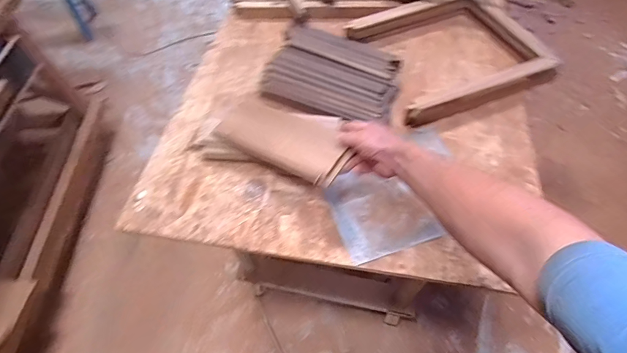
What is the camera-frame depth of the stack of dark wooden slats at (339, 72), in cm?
84.5
